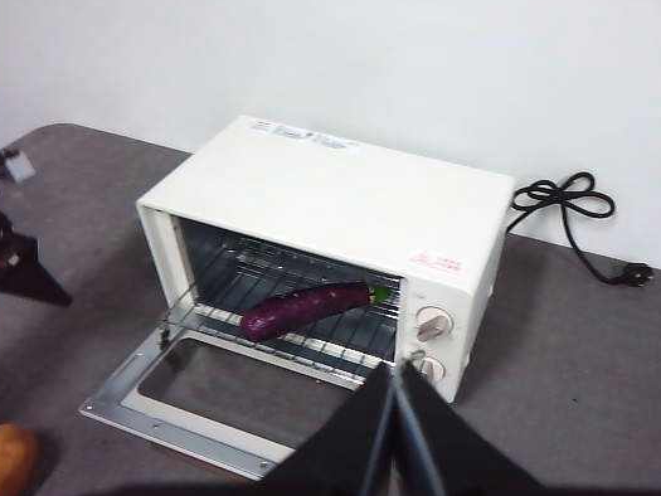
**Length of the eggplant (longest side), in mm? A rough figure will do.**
148

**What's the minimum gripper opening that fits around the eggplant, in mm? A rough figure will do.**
36

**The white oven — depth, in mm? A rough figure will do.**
592

